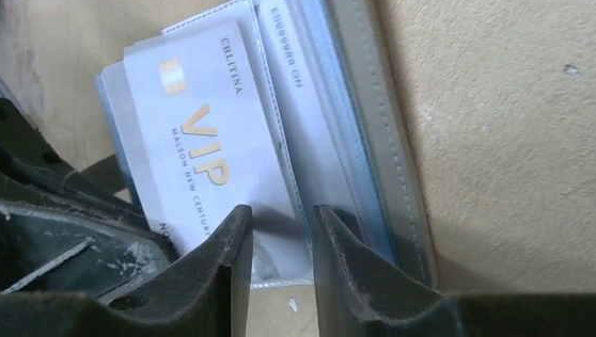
Query: 70 centimetres — is the point at (x=88, y=58) closer than that to the camera? Reply YES or NO.
Result: YES
Query: what is distance of the point at (x=394, y=277) to the camera
A rough figure will do.
Result: That's 9 centimetres.
Query: Which is closer to the camera if you compare the point at (x=200, y=127) and the point at (x=582, y=183)?
Result: The point at (x=582, y=183) is the nearer one.
Query: dist the point at (x=403, y=124) to the point at (x=200, y=127)? A rough figure will do.
Result: I get 7 centimetres.
Query: Checking: how far is the point at (x=403, y=124) from my camera right now? A rough figure will do.
Result: The camera is 13 centimetres from the point at (x=403, y=124).
Query: For this photo, is the point at (x=248, y=47) or the point at (x=519, y=118) closer to the camera?
Result: The point at (x=519, y=118) is nearer the lens.
